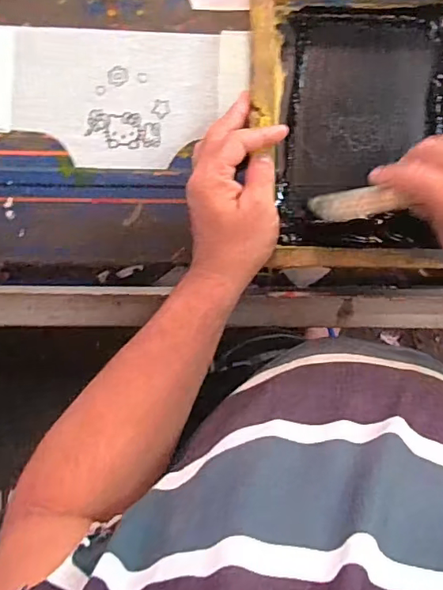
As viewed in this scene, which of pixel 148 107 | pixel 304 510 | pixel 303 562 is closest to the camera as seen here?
pixel 303 562

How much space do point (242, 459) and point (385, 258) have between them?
215 mm

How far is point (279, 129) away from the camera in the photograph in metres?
0.42

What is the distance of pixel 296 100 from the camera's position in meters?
0.47

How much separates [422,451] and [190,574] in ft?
0.54

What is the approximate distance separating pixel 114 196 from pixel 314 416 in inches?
11.01

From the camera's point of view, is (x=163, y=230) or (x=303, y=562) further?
(x=163, y=230)

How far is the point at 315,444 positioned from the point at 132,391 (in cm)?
14.8

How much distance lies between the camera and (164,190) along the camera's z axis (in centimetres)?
49.4

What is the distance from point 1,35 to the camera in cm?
49.1

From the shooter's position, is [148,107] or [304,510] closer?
[304,510]

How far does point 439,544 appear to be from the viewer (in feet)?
0.95

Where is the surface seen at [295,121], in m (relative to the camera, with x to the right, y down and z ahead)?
(0.075, -0.176, 0.471)

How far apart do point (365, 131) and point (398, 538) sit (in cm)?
34.5

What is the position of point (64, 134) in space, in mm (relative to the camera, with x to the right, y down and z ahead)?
(-151, -164, 496)

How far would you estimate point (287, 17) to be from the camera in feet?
1.49

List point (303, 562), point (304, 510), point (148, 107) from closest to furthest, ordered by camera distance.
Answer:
point (303, 562)
point (304, 510)
point (148, 107)

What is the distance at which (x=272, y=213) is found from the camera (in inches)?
16.09

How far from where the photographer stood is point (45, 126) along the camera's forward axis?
49.7 centimetres

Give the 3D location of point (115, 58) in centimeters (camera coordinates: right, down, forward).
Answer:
(-10.2, -24.0, 48.3)

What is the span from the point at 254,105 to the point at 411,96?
0.16 metres

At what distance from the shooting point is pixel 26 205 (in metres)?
0.52
